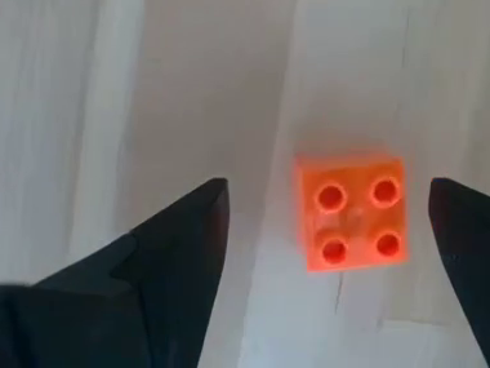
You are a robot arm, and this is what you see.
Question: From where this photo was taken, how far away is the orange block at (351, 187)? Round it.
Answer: 12 cm

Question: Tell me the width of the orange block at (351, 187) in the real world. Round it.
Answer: 3 cm

